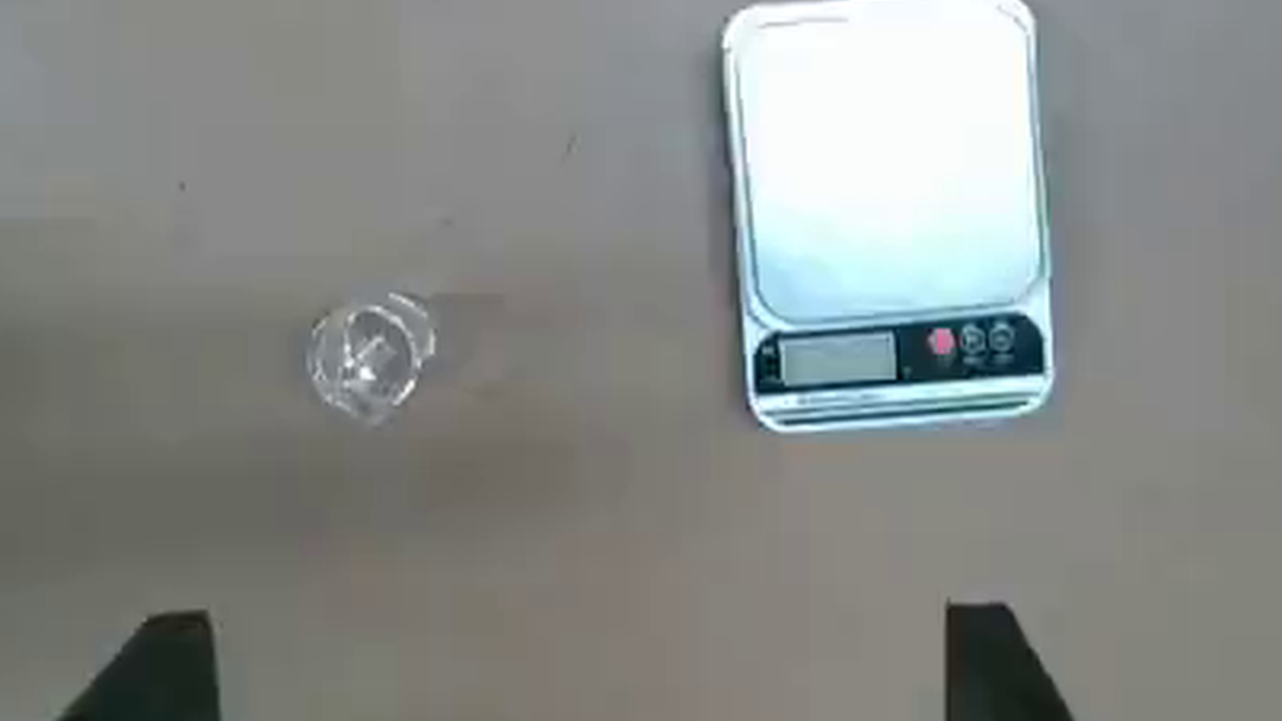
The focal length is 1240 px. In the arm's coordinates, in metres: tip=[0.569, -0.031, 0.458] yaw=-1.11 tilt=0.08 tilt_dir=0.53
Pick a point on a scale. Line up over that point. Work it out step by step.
Scale: pixel (894, 269)
Where the gripper would land: (652, 256)
Offset right in the picture ~ 0.113 m
Offset up in the picture ~ -0.004 m
Picture right, in the arm's axes = (cos(yaw), sin(yaw)) = (cos(-1.11), sin(-1.11)) = (0.445, -0.896)
Picture up, in the arm's axes = (-sin(yaw), cos(yaw)) = (0.896, 0.445)
Move = offset right * picture right + offset up * picture up = 0.113 * (0.445, -0.896) + (-0.004) * (0.896, 0.445) = (0.047, -0.103) m
New position = tip + move = (0.569, -0.031) + (0.047, -0.103) = (0.616, -0.134) m
Length of the move = sqrt(0.047**2 + (-0.103)**2) = 0.113 m
Lined up already (within 0.02 m)? 0.113 >= 0.02, so no
